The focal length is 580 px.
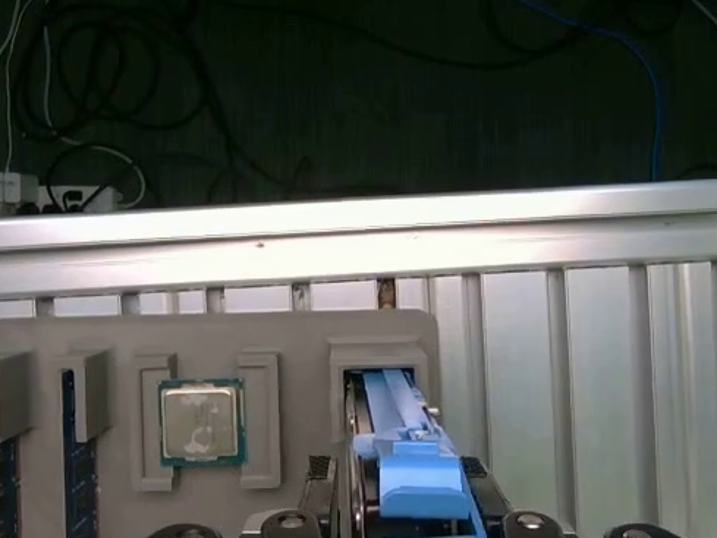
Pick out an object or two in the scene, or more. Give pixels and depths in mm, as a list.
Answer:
- grey holder tray [88, 339]: 264 mm
- disk [395, 411]: 174 mm
- processor chip [201, 419]: 253 mm

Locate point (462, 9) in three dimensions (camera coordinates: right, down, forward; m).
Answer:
(0.199, -0.495, 1.088)

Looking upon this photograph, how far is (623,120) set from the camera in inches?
43.32

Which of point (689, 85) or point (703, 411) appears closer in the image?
point (703, 411)

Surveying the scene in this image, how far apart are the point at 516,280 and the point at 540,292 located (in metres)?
0.013

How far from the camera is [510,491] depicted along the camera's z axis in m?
0.276

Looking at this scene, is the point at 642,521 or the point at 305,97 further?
the point at 305,97

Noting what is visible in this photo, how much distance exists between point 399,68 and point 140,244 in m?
0.916

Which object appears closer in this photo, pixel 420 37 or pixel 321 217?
pixel 321 217

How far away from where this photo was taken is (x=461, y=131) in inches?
43.11

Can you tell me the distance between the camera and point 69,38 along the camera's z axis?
109.5 centimetres

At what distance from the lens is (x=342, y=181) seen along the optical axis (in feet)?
3.588

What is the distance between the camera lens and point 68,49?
1.095m

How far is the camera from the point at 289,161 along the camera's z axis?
1092 mm

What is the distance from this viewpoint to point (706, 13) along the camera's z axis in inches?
43.17

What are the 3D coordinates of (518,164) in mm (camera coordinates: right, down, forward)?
(306, -199, 1098)

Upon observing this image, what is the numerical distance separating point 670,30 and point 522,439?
111.8 centimetres

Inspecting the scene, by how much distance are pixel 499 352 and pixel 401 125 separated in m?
0.877
